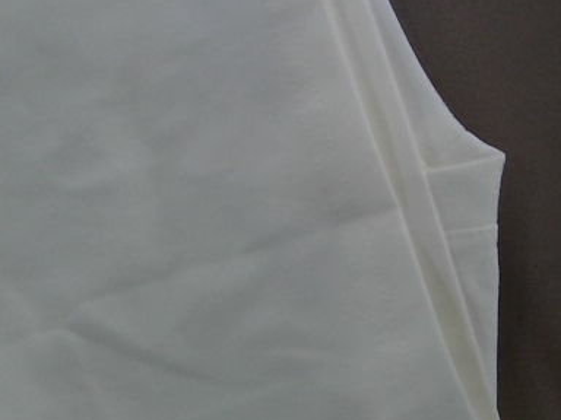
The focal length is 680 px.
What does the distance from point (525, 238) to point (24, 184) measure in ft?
0.534

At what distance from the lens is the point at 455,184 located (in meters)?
0.212

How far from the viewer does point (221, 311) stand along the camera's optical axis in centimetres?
21.5

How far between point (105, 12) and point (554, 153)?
0.153m

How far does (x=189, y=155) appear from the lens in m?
0.221

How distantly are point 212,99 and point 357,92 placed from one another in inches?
1.84

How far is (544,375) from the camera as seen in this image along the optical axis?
0.205m

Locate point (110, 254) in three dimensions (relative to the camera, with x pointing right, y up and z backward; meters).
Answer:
(-0.055, -0.015, -0.220)

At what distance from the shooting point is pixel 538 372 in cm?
20.5

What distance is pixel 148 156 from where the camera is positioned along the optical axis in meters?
0.222

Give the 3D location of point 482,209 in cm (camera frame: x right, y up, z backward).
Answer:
(6.3, 0.0, -21.0)

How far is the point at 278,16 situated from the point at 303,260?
0.079m

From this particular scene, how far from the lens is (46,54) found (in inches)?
8.98

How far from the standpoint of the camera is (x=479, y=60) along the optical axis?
21.7cm

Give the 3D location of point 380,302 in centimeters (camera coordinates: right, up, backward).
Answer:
(3.1, -2.9, -21.1)

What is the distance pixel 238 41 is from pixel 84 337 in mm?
108

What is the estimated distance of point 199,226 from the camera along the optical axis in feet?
0.716

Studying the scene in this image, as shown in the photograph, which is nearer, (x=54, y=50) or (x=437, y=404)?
(x=437, y=404)

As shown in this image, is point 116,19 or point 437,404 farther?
point 116,19

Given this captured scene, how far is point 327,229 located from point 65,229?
0.282ft
